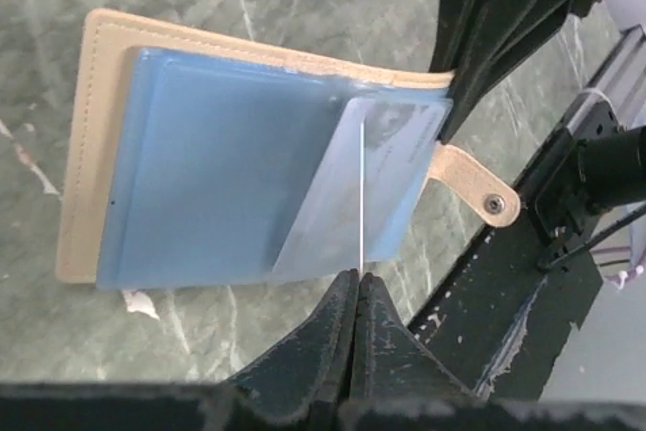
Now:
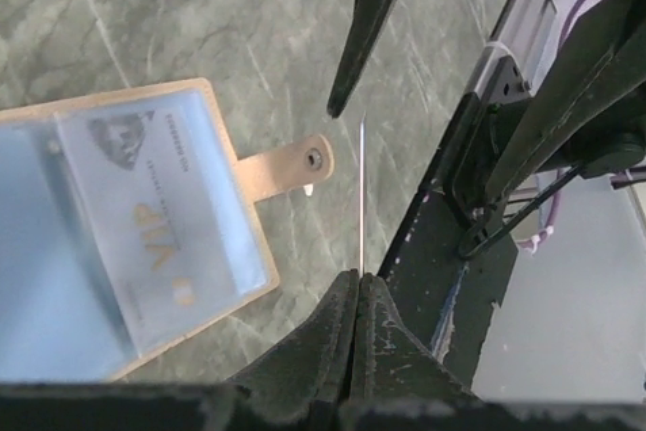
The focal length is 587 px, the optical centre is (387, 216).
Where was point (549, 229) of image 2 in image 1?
[639, 269]
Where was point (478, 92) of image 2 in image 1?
[571, 129]
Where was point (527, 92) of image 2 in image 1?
[620, 133]
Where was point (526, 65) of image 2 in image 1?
[624, 114]
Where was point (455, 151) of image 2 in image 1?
[542, 174]
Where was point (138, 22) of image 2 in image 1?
[274, 19]
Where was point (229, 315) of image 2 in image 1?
hidden
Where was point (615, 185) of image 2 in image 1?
out of view
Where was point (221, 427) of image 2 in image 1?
on the gripper
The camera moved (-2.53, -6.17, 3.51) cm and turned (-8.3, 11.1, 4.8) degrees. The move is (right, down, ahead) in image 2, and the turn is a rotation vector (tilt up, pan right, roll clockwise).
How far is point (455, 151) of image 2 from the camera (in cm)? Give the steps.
In image 1: (542, 174)
Lens distortion: small
Corrected for the turn = (542, 174) rotated by (8.3, -11.1, -4.8) degrees = (419, 81)
Shift in y = 81 − 151 = -70 px
Pixels from centre = 81 − 216 = -135 px
Depth = (focal length × move down − pixels from centre × move ahead) ÷ shift = (587 × (-6.17) − (-135) × 3.51) ÷ (-70) = (-3621.79 − (-473.85)) ÷ (-70) = -3147.94 ÷ (-70) = 45.0 cm
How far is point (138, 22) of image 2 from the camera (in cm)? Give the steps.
In image 1: (274, 19)
Lens distortion: small
Corrected for the turn = (274, 19) rotated by (8.3, -11.1, -4.8) degrees = (116, -81)
Shift in y = -81 − 22 = -103 px
Pixels from centre = -81 − 216 = -297 px
Depth = (focal length × move down − pixels from centre × move ahead) ÷ shift = (587 × (-6.17) − (-297) × 3.51) ÷ (-103) = (-3621.79 − (-1042.47)) ÷ (-103) = -2579.32 ÷ (-103) = 25.0 cm
